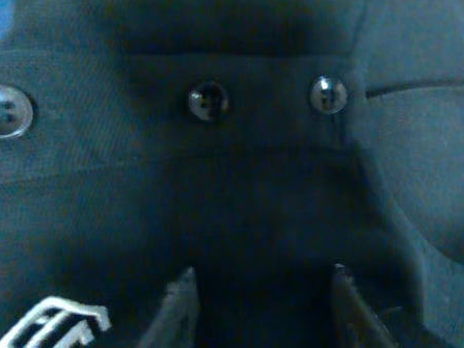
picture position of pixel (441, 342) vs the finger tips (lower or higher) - lower
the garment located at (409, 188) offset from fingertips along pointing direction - 1.1 in
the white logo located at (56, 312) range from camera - 3.1 in
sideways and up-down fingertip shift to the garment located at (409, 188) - right 2.0 in, up 0.5 in
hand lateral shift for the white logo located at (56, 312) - left 1.9 in
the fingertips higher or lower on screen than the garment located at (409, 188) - lower
